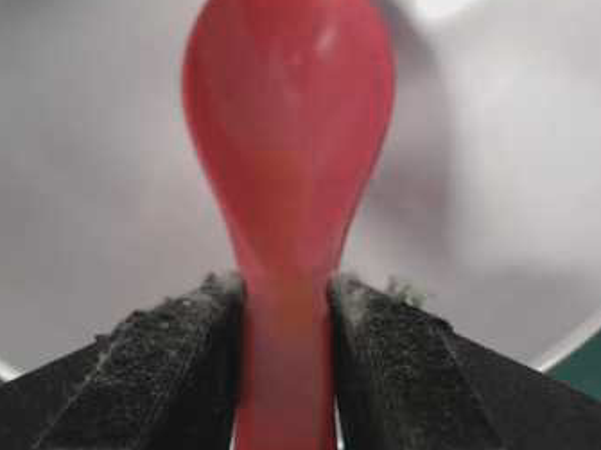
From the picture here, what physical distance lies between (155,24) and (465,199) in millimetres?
69

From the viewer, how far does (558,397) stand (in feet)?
0.339

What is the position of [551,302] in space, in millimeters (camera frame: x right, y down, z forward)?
(41, 13, 189)

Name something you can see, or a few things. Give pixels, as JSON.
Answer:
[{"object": "spoon", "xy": [286, 147]}]

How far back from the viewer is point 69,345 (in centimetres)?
19.3

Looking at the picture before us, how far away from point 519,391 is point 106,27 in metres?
0.143

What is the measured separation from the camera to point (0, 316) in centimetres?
19.1

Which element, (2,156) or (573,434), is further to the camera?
(2,156)

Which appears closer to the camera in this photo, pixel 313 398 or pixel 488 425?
pixel 488 425

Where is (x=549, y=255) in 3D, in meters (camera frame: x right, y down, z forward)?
(0.042, 0.005, 0.196)

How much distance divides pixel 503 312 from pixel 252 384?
0.056 metres

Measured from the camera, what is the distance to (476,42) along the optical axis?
22.1cm

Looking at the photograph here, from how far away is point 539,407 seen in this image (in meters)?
0.100

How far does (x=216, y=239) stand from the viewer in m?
0.218

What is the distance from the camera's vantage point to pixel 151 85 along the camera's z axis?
0.745 ft

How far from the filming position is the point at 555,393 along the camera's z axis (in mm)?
105

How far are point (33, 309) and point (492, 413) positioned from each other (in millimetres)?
114

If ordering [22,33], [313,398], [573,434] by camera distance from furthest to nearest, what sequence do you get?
[22,33] → [313,398] → [573,434]
